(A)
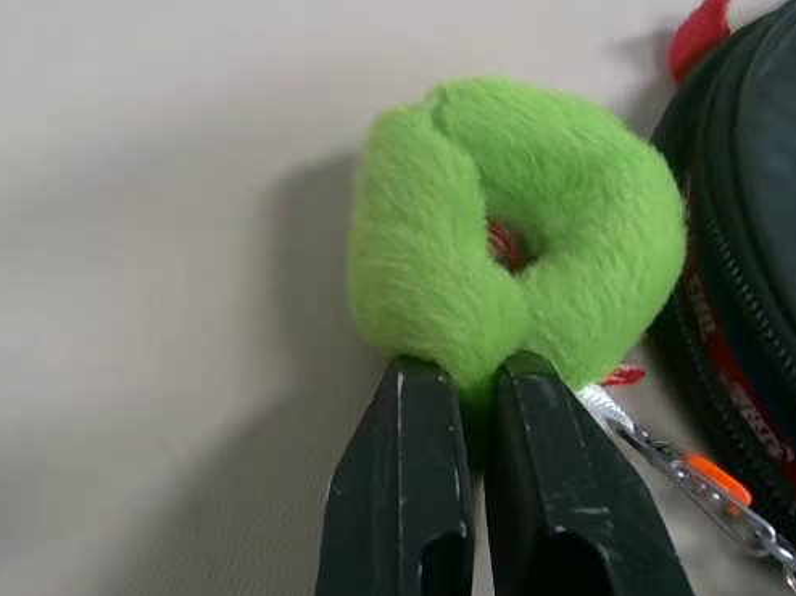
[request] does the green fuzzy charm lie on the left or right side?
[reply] Right.
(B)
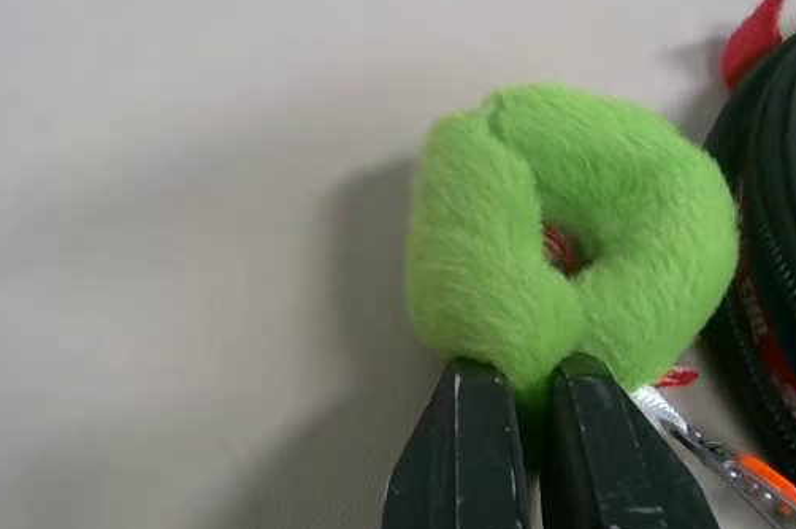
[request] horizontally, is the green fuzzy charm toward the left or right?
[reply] Right.
